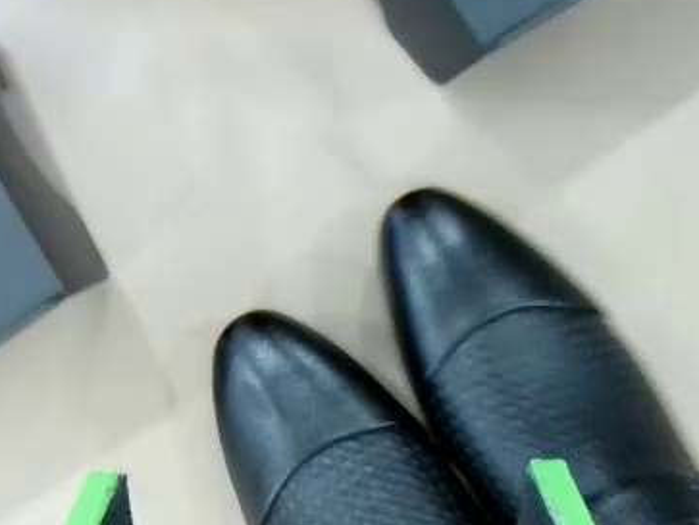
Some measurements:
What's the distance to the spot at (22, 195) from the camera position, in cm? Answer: 25.4 cm
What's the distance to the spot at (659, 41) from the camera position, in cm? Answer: 31.4 cm
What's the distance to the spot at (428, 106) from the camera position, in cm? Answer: 31.2 cm
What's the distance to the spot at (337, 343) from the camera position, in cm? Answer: 29.7 cm
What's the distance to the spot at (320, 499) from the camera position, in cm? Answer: 23.8 cm
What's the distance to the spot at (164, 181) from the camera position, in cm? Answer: 31.1 cm
